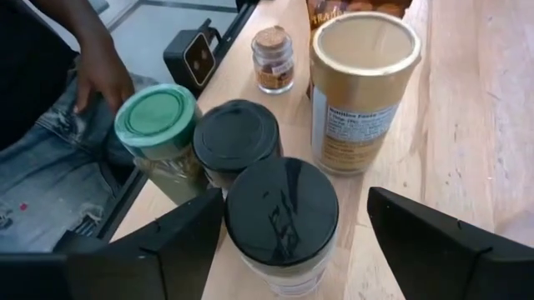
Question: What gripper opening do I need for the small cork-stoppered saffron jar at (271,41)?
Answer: about 40mm

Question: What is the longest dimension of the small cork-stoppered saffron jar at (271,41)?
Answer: about 65mm

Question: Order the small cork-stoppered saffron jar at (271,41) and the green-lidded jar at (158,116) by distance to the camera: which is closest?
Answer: the green-lidded jar

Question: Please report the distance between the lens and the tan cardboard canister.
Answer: about 153mm

